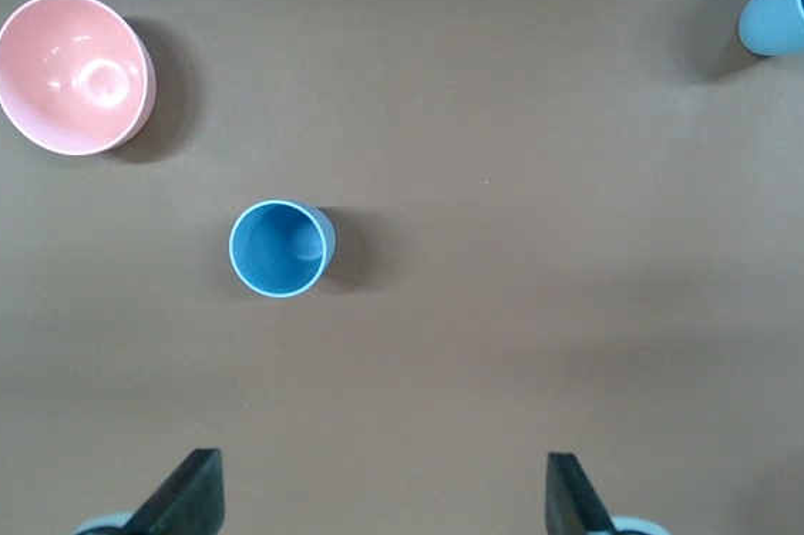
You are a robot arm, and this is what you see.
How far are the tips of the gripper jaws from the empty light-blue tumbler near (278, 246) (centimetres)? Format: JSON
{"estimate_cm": 39.3}

